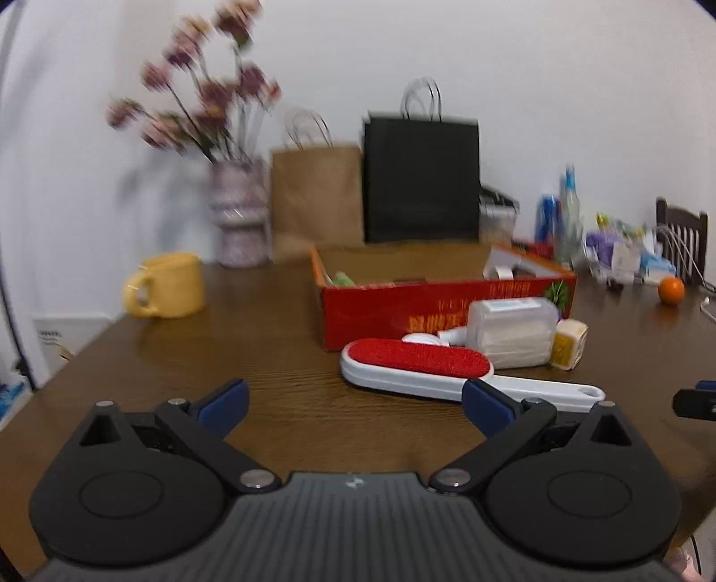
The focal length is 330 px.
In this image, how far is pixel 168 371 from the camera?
30.0 cm

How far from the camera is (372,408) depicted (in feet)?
0.84

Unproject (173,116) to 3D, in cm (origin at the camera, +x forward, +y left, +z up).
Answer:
(52.6, 37.0, 36.9)

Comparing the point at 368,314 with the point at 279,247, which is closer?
the point at 368,314

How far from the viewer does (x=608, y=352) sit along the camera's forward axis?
31.3 centimetres

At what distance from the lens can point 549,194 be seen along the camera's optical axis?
80.5 cm

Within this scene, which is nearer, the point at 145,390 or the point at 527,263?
the point at 145,390

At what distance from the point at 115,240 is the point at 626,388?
3.607ft

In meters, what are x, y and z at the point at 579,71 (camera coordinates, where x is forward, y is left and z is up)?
(0.676, -0.687, 0.701)

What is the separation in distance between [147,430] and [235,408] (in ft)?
0.15

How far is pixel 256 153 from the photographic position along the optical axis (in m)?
0.72

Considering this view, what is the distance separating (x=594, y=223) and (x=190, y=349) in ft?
3.60

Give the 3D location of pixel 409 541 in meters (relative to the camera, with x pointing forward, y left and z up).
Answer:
(0.043, -0.008, -0.039)

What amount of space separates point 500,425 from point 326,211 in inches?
26.06

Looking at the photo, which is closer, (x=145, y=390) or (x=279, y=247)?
(x=145, y=390)

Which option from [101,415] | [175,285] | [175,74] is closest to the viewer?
[101,415]

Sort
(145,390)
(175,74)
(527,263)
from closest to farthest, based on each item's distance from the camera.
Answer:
(145,390) → (527,263) → (175,74)

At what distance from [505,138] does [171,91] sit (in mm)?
882

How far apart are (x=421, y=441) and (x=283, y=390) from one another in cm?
12.7

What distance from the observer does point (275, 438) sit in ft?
0.73

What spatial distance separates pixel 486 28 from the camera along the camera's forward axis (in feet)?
2.09

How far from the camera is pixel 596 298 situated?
0.49 meters

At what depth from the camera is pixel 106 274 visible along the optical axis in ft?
2.53
